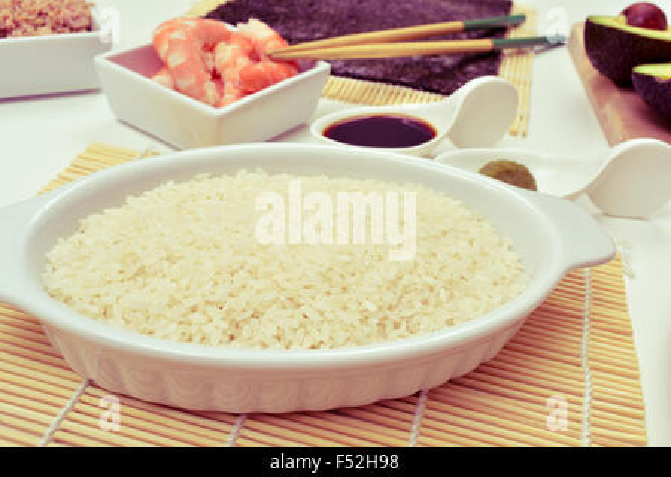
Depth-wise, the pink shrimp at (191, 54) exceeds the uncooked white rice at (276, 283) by 15.9 cm.
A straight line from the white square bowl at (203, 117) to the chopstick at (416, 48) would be 17.0 cm long.
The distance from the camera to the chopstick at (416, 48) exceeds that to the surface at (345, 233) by 21.5 cm.
